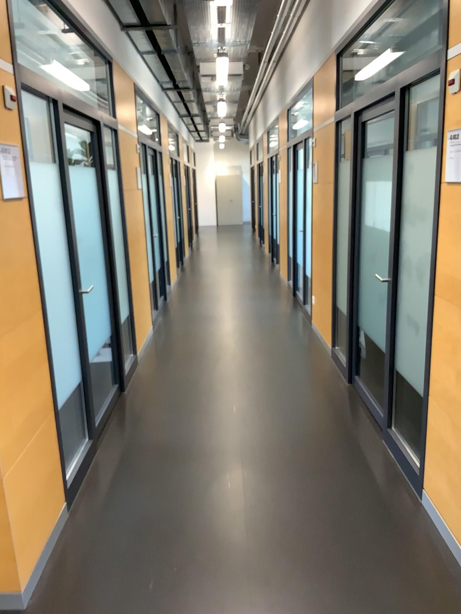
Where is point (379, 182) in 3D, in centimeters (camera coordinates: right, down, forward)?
(93, -74, 321)

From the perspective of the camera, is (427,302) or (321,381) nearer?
(427,302)

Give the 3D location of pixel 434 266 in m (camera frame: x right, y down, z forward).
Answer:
(0.89, -0.15, 2.24)

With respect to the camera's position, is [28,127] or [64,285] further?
[64,285]

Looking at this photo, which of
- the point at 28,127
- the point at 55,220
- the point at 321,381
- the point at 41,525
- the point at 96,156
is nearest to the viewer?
the point at 41,525

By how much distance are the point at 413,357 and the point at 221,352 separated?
2539 mm

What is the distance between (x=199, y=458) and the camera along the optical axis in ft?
10.1

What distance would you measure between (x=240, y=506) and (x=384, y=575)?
77 cm

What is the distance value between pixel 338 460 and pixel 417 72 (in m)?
2.10

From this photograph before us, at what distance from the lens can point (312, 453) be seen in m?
3.09

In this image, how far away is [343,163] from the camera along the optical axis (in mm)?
3953

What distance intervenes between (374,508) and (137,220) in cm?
317

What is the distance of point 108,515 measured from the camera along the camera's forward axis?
258 cm

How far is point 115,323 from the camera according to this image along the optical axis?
174 inches

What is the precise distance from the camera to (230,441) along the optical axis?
327 centimetres

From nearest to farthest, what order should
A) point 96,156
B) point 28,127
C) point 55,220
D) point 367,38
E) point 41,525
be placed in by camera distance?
point 41,525 → point 28,127 → point 55,220 → point 367,38 → point 96,156

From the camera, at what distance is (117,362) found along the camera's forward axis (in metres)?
4.32

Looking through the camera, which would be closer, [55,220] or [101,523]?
[101,523]

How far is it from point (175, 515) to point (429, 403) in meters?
1.35

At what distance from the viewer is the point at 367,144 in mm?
3443

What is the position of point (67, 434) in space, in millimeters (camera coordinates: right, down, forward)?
(-828, 684, 2627)

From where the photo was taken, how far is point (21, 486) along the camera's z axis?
2080 millimetres

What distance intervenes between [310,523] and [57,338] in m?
1.53
